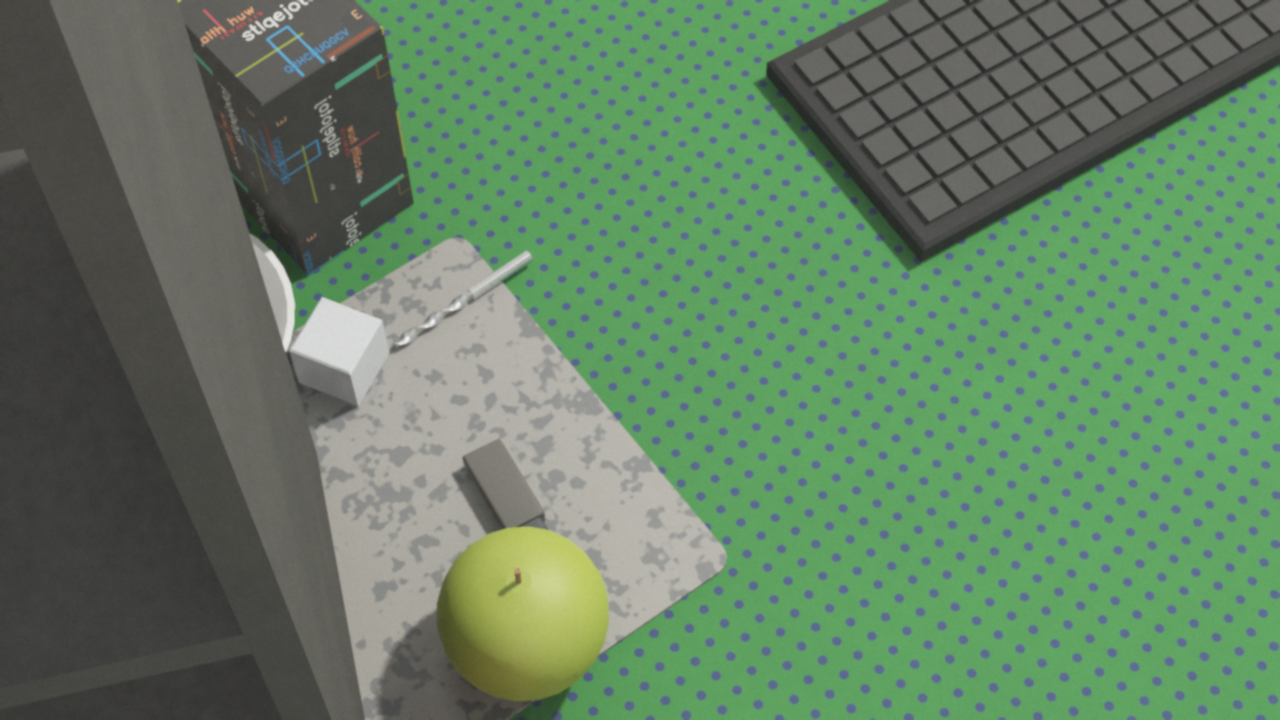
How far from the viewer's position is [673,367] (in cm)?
91.4

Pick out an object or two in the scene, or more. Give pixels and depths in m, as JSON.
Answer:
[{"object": "box", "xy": [304, 118], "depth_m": 0.852}, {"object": "plug", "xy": [504, 487], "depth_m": 0.870}]

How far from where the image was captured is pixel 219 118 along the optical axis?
0.892 meters

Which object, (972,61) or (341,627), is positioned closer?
(341,627)

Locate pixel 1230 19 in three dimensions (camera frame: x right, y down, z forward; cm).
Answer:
(29.2, -16.9, 99.6)

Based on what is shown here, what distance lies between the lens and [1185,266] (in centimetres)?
94.1

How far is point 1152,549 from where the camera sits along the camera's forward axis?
2.849 ft

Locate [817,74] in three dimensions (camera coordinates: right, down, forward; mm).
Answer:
(86, -139, 976)

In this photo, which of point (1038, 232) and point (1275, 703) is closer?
point (1275, 703)

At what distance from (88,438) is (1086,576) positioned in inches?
17.63

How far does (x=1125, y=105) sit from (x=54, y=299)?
1.798 feet

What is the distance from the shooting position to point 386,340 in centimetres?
90.5

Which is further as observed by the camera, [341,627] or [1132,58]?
[1132,58]

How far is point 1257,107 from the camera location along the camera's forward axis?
98.7 centimetres

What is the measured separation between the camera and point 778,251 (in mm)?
945

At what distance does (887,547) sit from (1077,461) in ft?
0.315

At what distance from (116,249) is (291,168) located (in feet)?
1.566

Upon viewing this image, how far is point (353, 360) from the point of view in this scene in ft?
2.882
